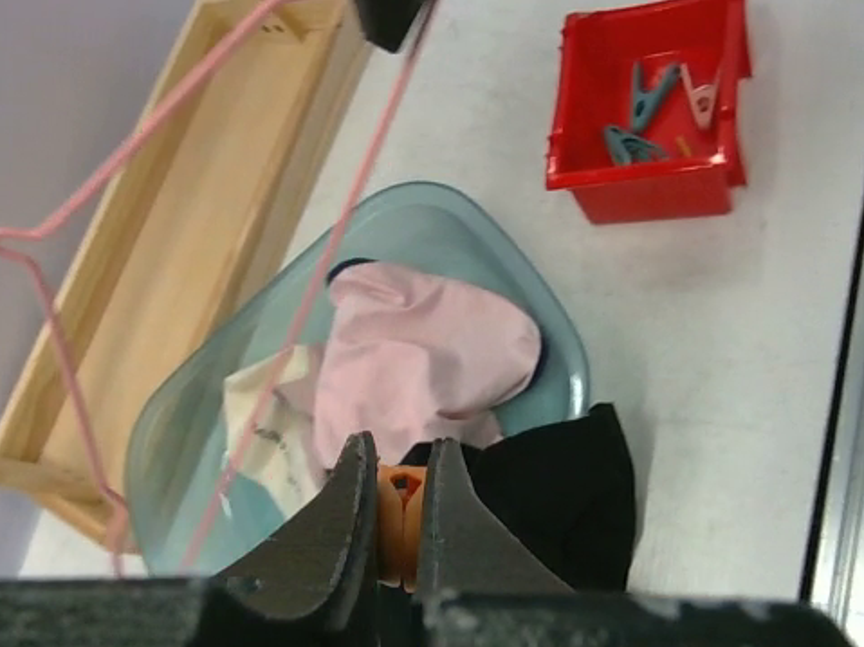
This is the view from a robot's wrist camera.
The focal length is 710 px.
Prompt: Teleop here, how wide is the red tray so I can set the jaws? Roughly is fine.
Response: About 12 centimeters

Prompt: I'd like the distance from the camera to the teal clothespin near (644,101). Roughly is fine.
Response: About 53 centimeters

